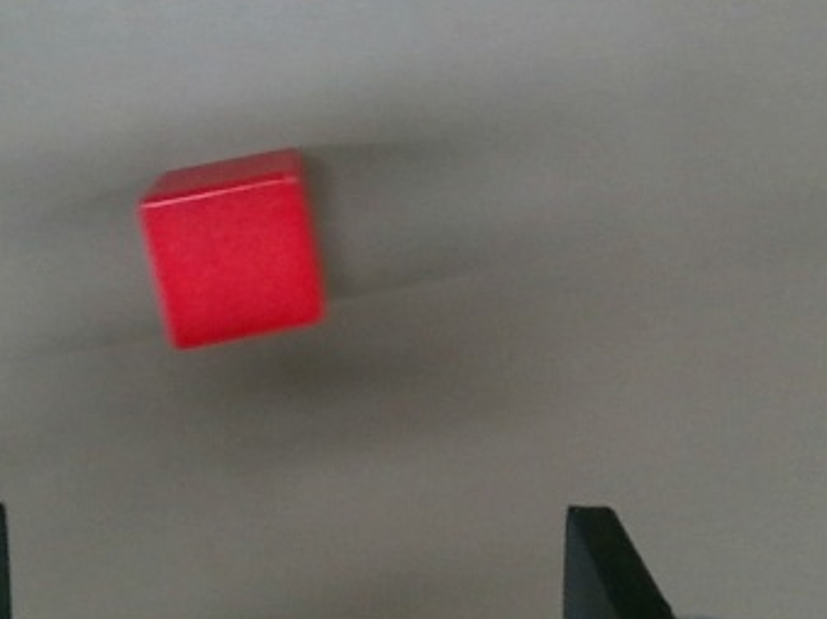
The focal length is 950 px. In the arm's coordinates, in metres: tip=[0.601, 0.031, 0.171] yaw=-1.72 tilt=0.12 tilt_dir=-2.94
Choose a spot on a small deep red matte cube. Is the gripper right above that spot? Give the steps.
Small deep red matte cube: at (230, 232)
Going straight down, the gripper lands at: (297, 288)
Error right in the image: about -0.020 m
Error up in the image: about 0.018 m
Image right, in the arm's axes = (cos(yaw), sin(yaw)) = (cos(-1.72), sin(-1.72)) = (-0.149, -0.989)
Image up, in the arm's axes = (-sin(yaw), cos(yaw)) = (0.989, -0.149)
Move = error right * image right + error up * image up = -0.020 * (-0.149, -0.989) + 0.018 * (0.989, -0.149) = (0.021, 0.017) m
Goal = tip + move = (0.601, 0.031) + (0.021, 0.017) = (0.622, 0.048) m
Length of the move = sqrt(0.021^2 + 0.017^2) = 0.027 m
Lined up (within 0.02 m)? 0.027 >= 0.02, so no
